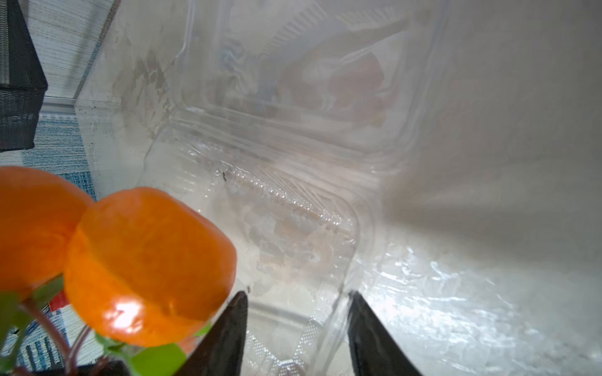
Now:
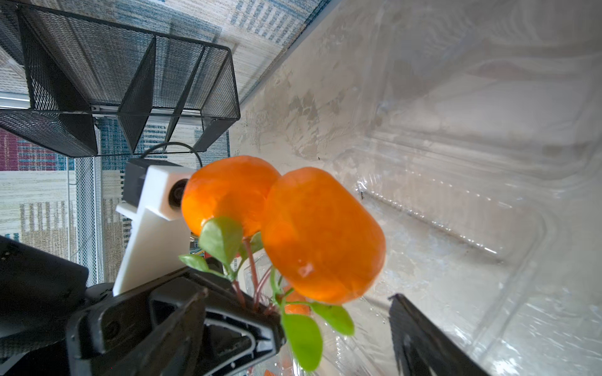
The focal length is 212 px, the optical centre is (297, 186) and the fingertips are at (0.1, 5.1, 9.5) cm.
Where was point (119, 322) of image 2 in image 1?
out of view
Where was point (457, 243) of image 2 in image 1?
[317, 221]
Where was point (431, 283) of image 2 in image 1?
[300, 270]
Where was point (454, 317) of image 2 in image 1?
[321, 304]
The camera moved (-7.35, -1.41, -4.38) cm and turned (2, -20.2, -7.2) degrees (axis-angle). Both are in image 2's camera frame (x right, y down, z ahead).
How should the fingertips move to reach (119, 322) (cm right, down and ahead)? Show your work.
In image 1: out of view, so can't triangulate
Depth by eye ≈ 11.8 cm
Right of the camera ≈ -10.0 cm
Down from the camera ≈ 7.1 cm
From the fingertips = (right, down, depth) - fingertips = (-10.0, 7.1, 11.8) - (0.1, 5.1, 9.5) = (-10.1, 2.0, 2.3) cm
Would closing now pinch that exact spot? no
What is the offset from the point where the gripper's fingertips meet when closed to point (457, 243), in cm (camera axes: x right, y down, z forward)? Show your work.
In image 1: (317, 221)
Lens distortion: small
Without the rotation = (317, 221) rotated by (-2, 20.2, 7.2) degrees = (393, 240)
Parallax in x = 393 - 457 = -64 px
Pixels from centre = 393 - 297 = 96 px
Depth = (focal length × move right - pixels from centre × move ahead) / parallax = (212 × (-7.35) - 96 × (-4.38)) / (-64) = (-1558.2 - (-420.48)) / (-64) = -1137.72 / (-64) = 17.8 cm
Right of the camera ≈ 13.5 cm
Down from the camera ≈ 4.5 cm
From the fingertips = (right, down, depth) - fingertips = (13.5, 4.5, 17.8) - (0.1, 5.1, 9.5) = (13.4, -0.6, 8.3) cm
Would closing now pinch that exact spot? no
